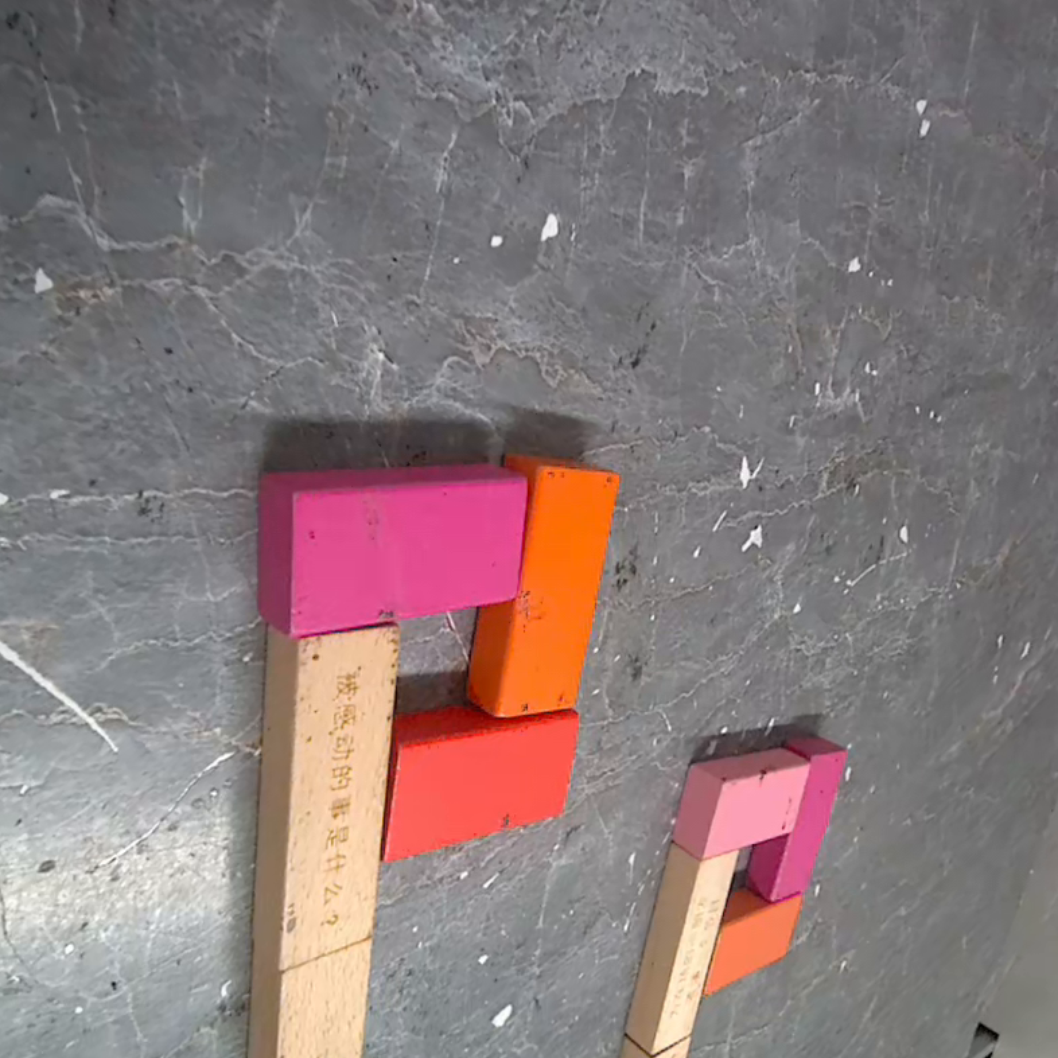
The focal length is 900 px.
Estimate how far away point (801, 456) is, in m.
0.310
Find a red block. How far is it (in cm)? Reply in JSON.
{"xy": [478, 770], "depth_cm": 22.6}
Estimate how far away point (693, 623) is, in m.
0.296
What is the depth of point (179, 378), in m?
0.165
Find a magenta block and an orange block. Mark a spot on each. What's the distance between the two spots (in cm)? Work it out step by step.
Magenta block: pixel (380, 545), depth ≈ 18.7 cm
Orange block: pixel (532, 636), depth ≈ 22.5 cm
Gap in the image plane ≈ 3.6 cm
Depth gap = 22.5 - 18.7 = 3.8 cm
Distance = √(gap in the image plane² + depth gap²) = √(3.6² + 3.8²) = 5.2 cm
